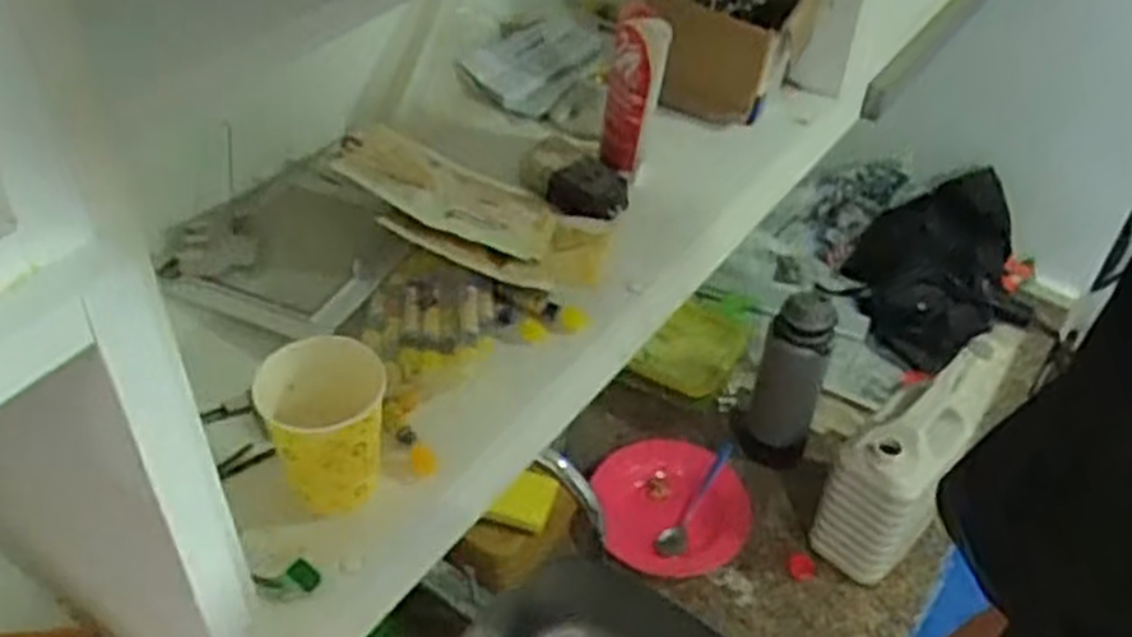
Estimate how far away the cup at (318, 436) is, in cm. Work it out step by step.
Edges: (318, 336), (319, 515)
Real size ≈ 10.3 cm
Size in pixels = √((319 - 318)² + (515 - 336)²) = 179 px
Focal length ≈ 1020 px
Depth = focal length × real size / size in pixels = 1020 × 10.3 / 179 = 58.7 cm
